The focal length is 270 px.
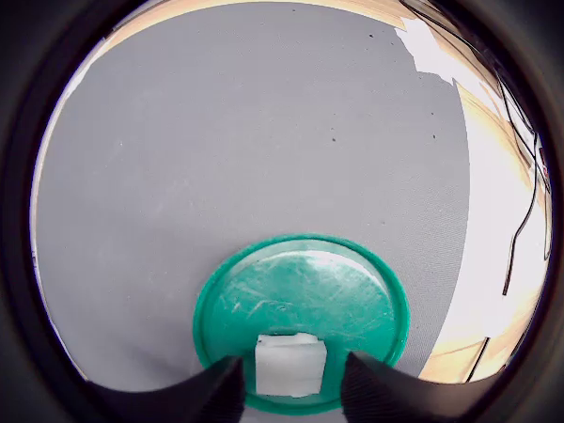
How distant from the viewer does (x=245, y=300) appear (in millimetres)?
90

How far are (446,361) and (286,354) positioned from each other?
9.5 centimetres

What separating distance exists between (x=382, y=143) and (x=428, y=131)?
0.03 m

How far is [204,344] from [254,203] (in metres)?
0.06

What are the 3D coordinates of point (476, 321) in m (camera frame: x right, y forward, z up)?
(0.108, 0.088, -0.061)

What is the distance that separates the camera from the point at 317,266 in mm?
90

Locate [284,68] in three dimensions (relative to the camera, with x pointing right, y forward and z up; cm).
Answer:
(0.0, 10.0, 6.4)

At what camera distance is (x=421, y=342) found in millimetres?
90

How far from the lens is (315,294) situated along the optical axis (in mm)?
90

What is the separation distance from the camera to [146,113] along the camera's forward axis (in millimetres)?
101

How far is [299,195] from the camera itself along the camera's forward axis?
0.10 metres

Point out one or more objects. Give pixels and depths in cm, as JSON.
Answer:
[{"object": "single white terminal", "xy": [289, 366], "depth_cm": 7.8}]

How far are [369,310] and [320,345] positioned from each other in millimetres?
23

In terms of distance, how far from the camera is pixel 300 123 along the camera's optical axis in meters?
0.10

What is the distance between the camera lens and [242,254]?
90 mm

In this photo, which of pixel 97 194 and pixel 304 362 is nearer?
pixel 304 362
